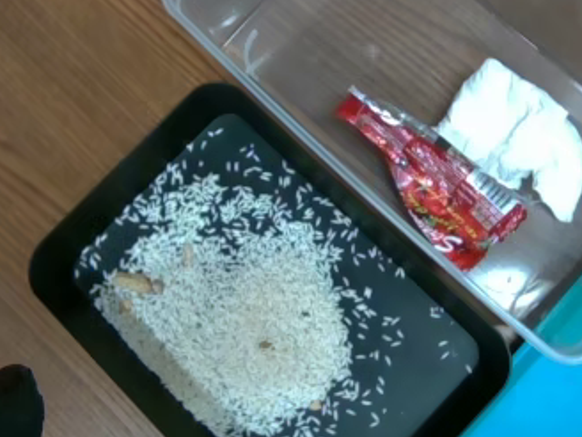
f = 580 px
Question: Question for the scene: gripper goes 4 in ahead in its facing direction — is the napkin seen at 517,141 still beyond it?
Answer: yes

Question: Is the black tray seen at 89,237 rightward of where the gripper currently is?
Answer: no

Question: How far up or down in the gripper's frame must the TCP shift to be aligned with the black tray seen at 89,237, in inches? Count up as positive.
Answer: -5.3

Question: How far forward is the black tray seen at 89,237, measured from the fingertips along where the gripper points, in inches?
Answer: 11.2

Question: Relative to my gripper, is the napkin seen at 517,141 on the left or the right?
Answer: right

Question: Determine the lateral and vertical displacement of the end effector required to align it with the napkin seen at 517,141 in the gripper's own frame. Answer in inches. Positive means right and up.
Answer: (5.0, -2.3)

